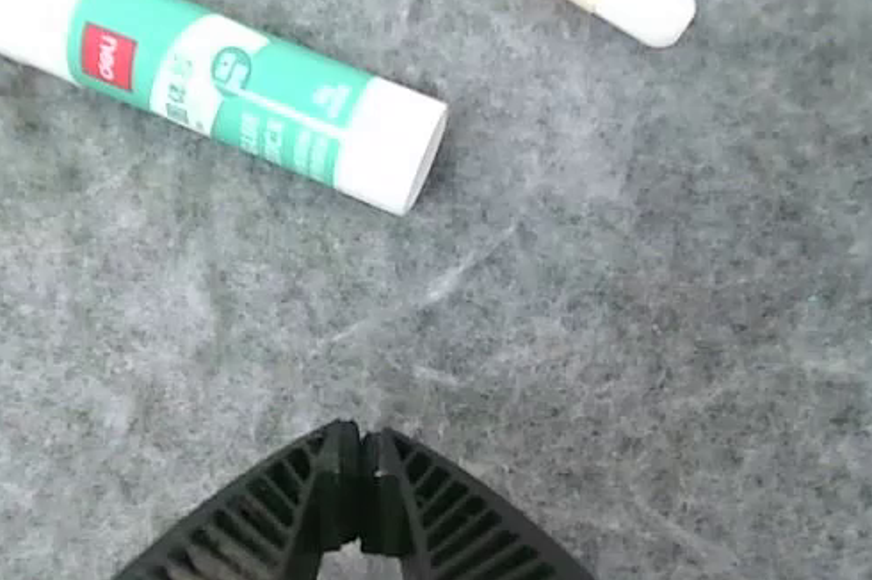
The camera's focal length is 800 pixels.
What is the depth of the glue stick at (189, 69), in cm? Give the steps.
Real size ≈ 1.8 cm
Endpoints: (170, 119), (213, 13)
Apparent size = √((213 - 170)² + (119 - 13)²) = 114 px
Distance = focal length · real size / apparent size = 800 · 1.8 / 114 = 12.6 cm
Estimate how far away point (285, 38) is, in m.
0.148
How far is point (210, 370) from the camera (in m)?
0.140
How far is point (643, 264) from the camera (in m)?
0.143
